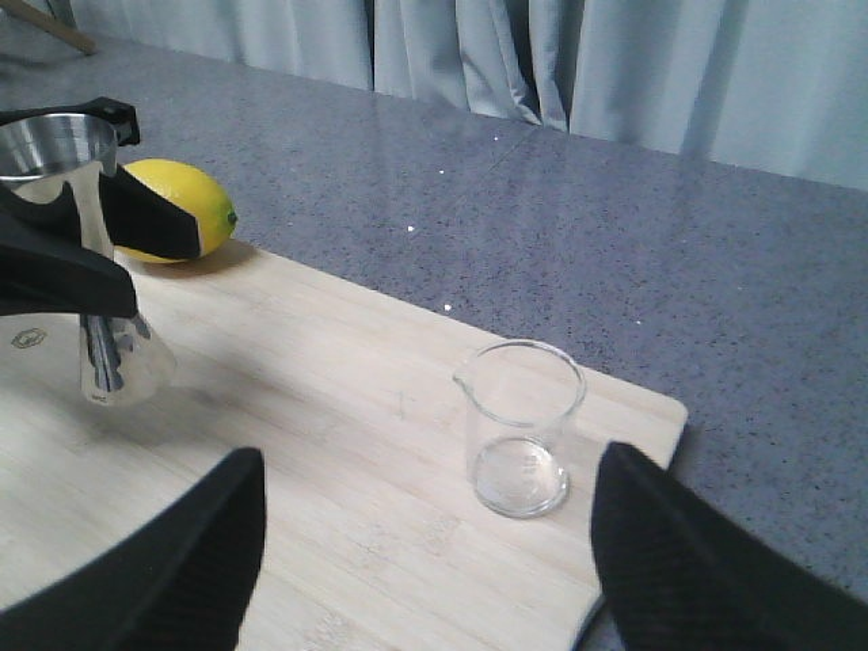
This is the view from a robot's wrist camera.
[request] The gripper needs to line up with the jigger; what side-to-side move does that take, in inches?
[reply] left 5.6 inches
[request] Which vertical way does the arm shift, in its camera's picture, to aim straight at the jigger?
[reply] up
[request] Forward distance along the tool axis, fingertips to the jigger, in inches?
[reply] approximately 6.3 inches
